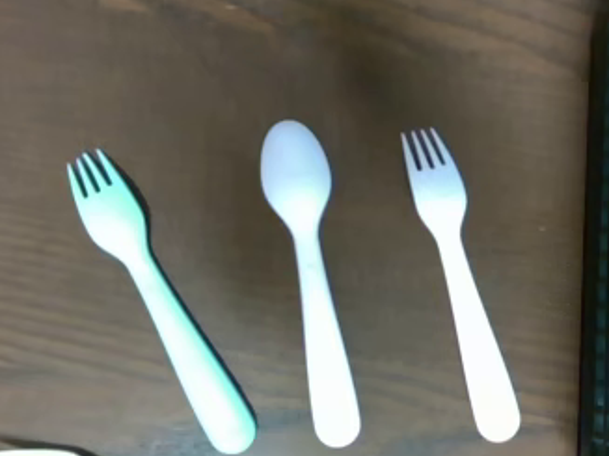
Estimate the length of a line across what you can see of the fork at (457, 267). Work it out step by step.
Physical size ≈ 16.0 cm
Opposite edges: (423, 131), (501, 442)
Apparent size = √((501 − 423)² + (442 − 131)²) = 321 px
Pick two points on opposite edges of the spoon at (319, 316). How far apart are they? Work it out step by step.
Physical size ≈ 16.1 cm
Opposite edges: (286, 121), (341, 446)
Apparent size = √((341 − 286)² + (446 − 121)²) = 330 px
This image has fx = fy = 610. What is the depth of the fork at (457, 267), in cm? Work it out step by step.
Depth = focal length × physical size / apparent size = 610 × 16.0 / 321 = 30.4 cm
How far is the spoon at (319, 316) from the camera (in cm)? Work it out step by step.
Depth = focal length × physical size / apparent size = 610 × 16.1 / 330 = 29.8 cm
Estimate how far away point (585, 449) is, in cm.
29.4
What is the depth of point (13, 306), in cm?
28.1
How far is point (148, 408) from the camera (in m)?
0.28
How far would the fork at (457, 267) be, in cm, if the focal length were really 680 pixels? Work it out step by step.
Depth = focal length × physical size / apparent size = 680 × 16.0 / 321 = 33.9 cm
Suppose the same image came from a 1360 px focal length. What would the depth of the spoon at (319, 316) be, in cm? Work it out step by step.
Depth = focal length × physical size / apparent size = 1360 × 16.1 / 330 = 66.4 cm
